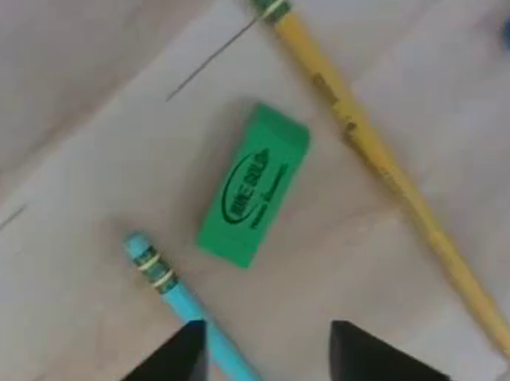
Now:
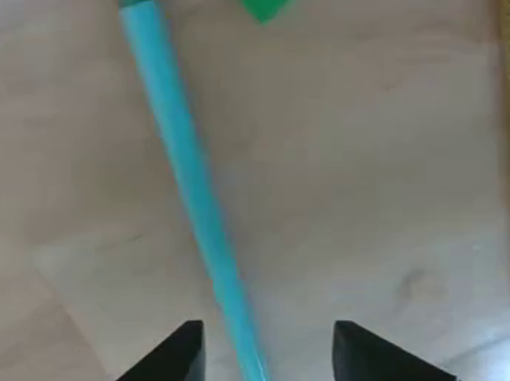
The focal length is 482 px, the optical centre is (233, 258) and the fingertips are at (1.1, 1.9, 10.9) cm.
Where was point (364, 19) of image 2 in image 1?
[308, 230]
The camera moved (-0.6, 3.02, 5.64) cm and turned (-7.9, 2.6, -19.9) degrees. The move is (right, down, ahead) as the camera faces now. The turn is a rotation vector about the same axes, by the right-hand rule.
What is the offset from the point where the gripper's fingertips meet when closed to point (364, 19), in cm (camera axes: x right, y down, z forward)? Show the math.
In image 1: (308, 230)
Lens distortion: small
With the camera's turn undone = (308, 230) rotated by (7.9, -2.6, 19.9) degrees = (304, 188)
Shift in y = 188 - 19 = 169 px
Pixels from centre = 188 - 258 = -70 px
Depth = (focal length * move down - pixels from centre * move ahead) / shift = (482 * 3.02 - (-70) * 5.64) / 169 = (1455.64 - (-394.8)) / 169 = 1850.44 / 169 = 10.9 cm
Right of the camera = (x - centre x) * depth / focal length = (364 - 233) * 10.9 / 482 = 3.0 cm
Down from the camera = (y - centre y) * depth / focal length = (19 - 258) * 10.9 / 482 = -5.4 cm
Offset = (right, down, depth) - fingertips = (3.0, -5.4, 10.9) - (1.1, 1.9, 10.9) = (1.9, -7.3, 0.0) cm
Between the fingers? no
